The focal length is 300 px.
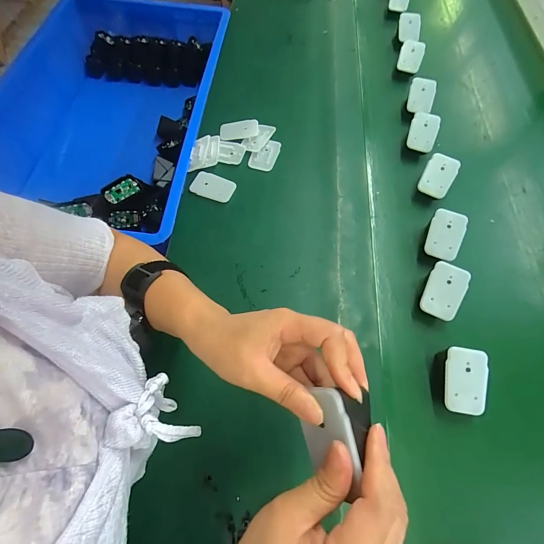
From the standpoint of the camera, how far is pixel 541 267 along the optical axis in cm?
44.5

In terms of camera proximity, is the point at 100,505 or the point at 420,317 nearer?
the point at 100,505

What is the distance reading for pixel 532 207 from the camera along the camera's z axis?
1.594ft

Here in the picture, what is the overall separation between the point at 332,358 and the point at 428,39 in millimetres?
722

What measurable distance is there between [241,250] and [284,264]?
65mm

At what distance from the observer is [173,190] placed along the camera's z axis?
45.6 centimetres

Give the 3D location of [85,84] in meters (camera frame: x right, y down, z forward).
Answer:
(-0.474, -0.476, 0.717)

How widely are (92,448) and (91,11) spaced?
849 mm

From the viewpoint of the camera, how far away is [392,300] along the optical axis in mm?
420

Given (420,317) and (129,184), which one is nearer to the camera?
(420,317)

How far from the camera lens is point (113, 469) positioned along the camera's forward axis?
0.204 meters

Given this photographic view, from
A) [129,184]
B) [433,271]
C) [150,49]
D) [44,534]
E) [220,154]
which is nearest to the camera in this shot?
[44,534]

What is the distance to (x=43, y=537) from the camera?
16.9 centimetres

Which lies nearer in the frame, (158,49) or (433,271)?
(433,271)

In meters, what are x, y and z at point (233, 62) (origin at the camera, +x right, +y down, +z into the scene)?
(-0.102, -0.552, 0.762)

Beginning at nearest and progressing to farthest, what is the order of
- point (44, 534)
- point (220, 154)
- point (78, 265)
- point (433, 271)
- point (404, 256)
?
1. point (44, 534)
2. point (78, 265)
3. point (433, 271)
4. point (404, 256)
5. point (220, 154)

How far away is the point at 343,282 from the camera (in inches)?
16.47

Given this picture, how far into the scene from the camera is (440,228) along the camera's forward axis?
42.5 cm

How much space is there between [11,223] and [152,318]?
5.26 inches

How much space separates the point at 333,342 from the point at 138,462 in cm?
18.7

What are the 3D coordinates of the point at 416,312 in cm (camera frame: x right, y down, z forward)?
(19.0, 5.2, 41.2)

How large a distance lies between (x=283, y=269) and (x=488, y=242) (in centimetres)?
30.4

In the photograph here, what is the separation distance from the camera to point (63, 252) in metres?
0.251
